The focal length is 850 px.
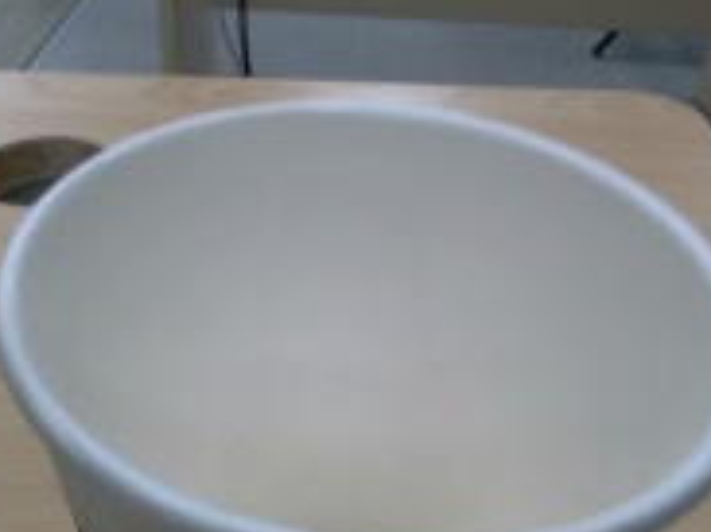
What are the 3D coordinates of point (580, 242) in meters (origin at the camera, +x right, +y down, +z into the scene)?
(0.030, -0.003, 0.120)

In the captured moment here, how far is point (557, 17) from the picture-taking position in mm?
1437

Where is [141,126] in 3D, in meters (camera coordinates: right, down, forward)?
(-0.081, -0.053, 0.318)

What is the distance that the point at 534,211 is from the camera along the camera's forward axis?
4.94 inches

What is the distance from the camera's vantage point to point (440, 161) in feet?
0.43

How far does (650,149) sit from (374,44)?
1923mm

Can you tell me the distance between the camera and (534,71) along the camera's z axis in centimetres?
216.2

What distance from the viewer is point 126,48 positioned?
213.1 centimetres

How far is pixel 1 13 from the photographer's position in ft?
7.49

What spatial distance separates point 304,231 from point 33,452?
9.2 centimetres

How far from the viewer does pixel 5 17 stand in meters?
2.25

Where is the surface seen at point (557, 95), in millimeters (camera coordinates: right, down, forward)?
(83, -71, 369)

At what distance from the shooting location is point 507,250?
0.13 m

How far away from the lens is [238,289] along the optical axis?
0.441 feet
